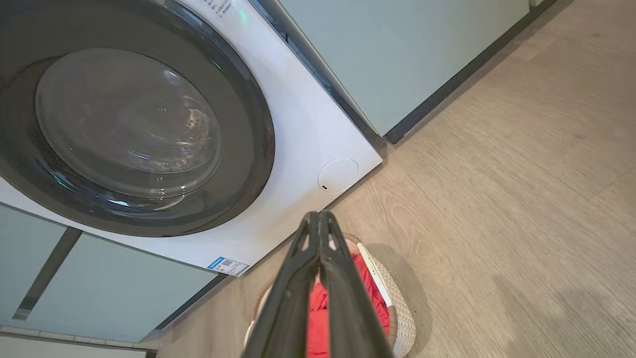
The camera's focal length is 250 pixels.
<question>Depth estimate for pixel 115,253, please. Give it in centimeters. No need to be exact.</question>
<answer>61 cm</answer>
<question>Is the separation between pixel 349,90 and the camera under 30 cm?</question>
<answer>no</answer>
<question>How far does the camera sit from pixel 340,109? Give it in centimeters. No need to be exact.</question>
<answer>52 cm</answer>
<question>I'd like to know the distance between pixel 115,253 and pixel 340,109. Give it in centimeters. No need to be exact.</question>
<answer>67 cm</answer>
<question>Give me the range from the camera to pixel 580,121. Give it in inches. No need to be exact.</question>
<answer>17 in</answer>
